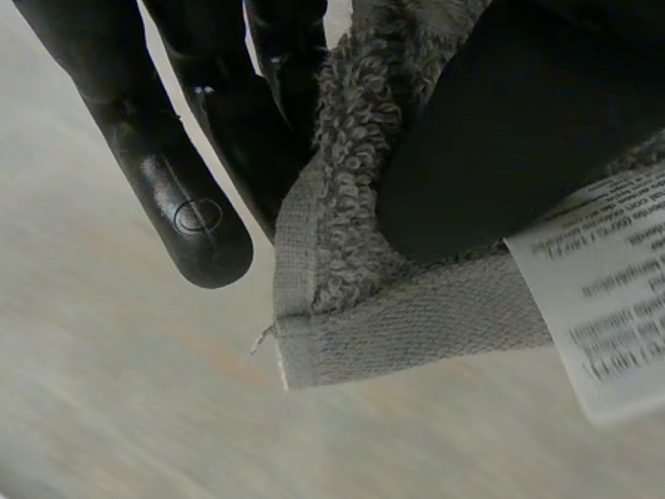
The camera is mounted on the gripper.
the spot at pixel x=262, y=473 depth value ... 0.54m
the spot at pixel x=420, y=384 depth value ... 0.52m
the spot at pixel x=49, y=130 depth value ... 0.68m
